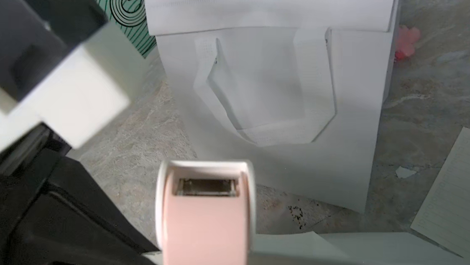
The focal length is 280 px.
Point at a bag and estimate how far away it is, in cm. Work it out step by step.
Position in the image: (275, 42)
Endpoints: (162, 63), (387, 87)
Apparent span = √((387 - 162)² + (87 - 63)²) = 226 px
Real span ≈ 22.9 cm
Distance = focal length × real span / apparent span = 280 × 22.9 / 226 = 28.4 cm
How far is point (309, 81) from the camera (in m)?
0.25
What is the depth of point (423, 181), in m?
0.34
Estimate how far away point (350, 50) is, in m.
0.22
